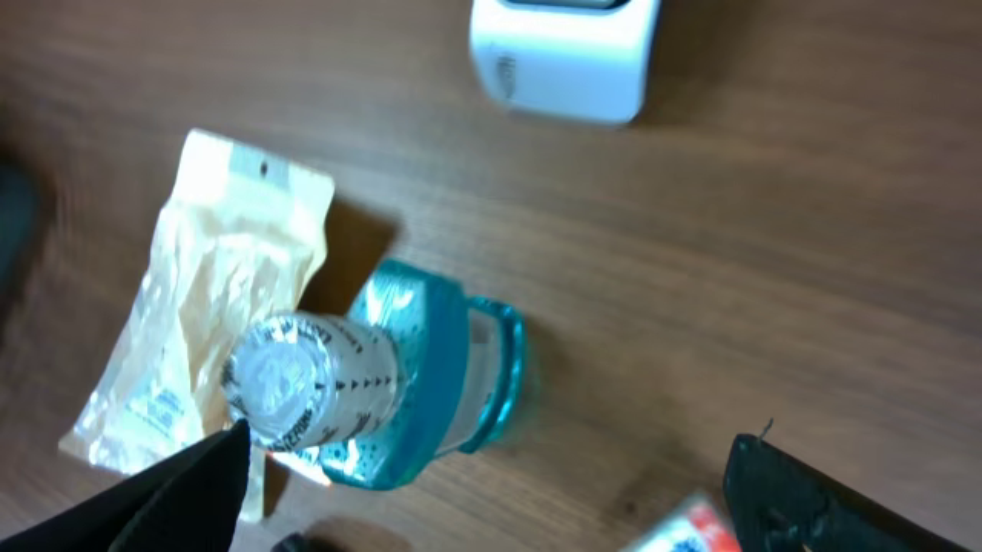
<question>Determine the displacement, expressed in the gripper frame, that brings the fingertips to the white barcode scanner. I need it in inches. Roughly is fine. Tell me briefly.</question>
<answer>Roughly 1 inch right, 3 inches up and 7 inches forward.</answer>
<question>I need to know whether the bottle is less than 4 inches from the hand's fingertips. True or false?</question>
<answer>true</answer>
